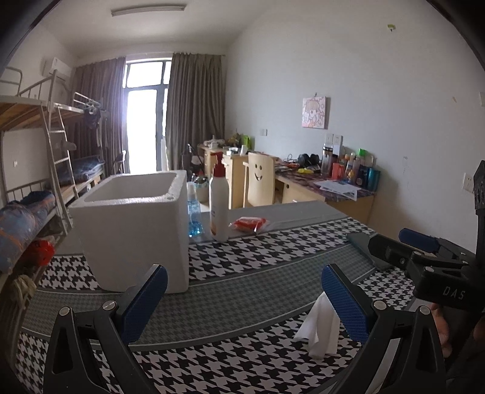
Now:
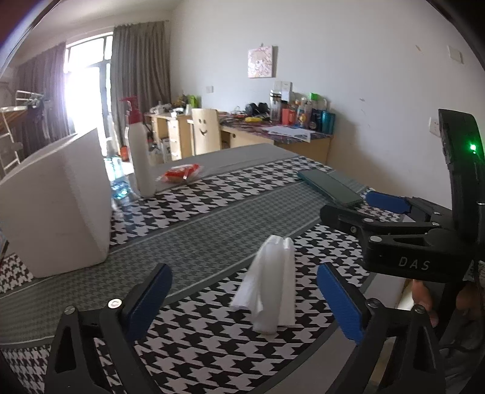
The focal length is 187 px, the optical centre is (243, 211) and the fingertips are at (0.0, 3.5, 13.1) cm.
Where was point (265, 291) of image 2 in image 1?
[320, 328]
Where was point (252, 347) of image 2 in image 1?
[305, 367]
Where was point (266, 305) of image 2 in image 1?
[320, 338]
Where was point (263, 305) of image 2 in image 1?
[318, 338]
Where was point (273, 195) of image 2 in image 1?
[326, 255]
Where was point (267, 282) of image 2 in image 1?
[321, 321]
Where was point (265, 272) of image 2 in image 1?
[321, 315]
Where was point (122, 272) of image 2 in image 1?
[203, 303]
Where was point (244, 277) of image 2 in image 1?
[305, 318]
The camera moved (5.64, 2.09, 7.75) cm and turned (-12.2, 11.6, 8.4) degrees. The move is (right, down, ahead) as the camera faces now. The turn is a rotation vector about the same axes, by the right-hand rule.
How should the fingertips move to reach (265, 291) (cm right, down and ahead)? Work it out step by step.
Match in image 1: (320, 328)
Lens distortion: too large to triangulate
Depth by eye ≈ 17.2 cm
Right of the camera ≈ 2.2 cm
Down from the camera ≈ 7.9 cm
Offset = (right, down, depth) − fingertips = (2.2, 7.9, 17.2) − (0.0, 3.5, 13.1) = (2.2, 4.4, 4.1) cm
Between the fingers? no
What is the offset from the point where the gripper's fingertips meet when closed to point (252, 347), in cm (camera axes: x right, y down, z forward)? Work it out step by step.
Match in image 1: (305, 367)
Lens distortion: too large to triangulate
Depth by eye ≈ 13.6 cm
Right of the camera ≈ 0.7 cm
Down from the camera ≈ 12.3 cm
Offset = (right, down, depth) − fingertips = (0.7, 12.3, 13.6) − (0.0, 3.5, 13.1) = (0.7, 8.8, 0.5) cm
Between the fingers? no
